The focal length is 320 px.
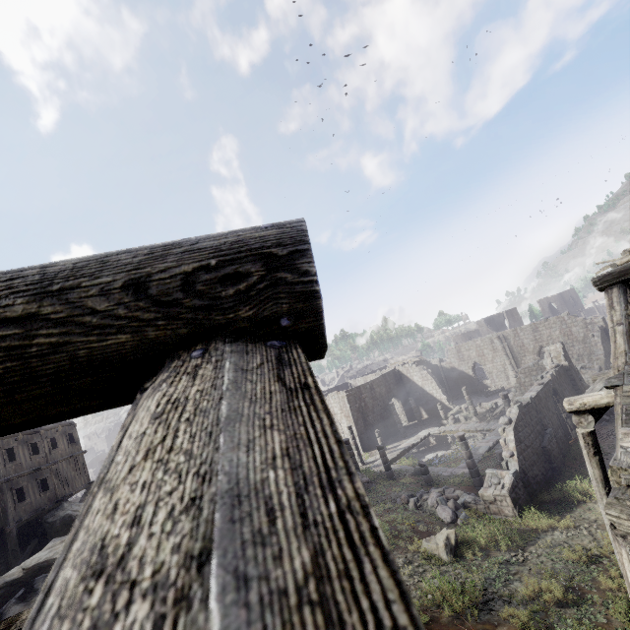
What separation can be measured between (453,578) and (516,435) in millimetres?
8780

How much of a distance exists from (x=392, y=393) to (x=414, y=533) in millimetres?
27171

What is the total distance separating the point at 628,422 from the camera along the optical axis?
211 inches

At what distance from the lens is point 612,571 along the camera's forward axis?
9.00 m

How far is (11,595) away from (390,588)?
885 inches

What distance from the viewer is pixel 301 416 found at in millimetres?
507

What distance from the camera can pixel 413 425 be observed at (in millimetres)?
38094

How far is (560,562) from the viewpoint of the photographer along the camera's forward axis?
10211mm

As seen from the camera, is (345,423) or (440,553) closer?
(440,553)

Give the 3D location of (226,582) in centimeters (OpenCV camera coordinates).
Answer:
(-8, 23, 27)

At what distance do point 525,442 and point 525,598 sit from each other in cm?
932

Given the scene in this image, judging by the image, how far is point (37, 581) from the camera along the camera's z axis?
13.1 metres

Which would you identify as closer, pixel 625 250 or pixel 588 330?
pixel 625 250

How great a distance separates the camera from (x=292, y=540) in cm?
32

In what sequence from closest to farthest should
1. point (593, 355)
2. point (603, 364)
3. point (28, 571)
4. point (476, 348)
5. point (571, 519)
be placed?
point (571, 519) < point (28, 571) < point (603, 364) < point (593, 355) < point (476, 348)

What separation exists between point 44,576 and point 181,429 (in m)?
20.2

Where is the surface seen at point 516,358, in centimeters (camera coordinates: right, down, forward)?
(2530, 551, 3959)

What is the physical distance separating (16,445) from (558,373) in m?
38.3

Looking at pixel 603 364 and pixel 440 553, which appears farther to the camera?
pixel 603 364

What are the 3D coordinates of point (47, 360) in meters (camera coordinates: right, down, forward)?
(-0.59, 0.10, 0.70)

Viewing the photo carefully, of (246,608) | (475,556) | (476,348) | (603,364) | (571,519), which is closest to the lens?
(246,608)

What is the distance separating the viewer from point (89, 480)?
28.5 metres

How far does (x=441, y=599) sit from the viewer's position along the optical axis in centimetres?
870
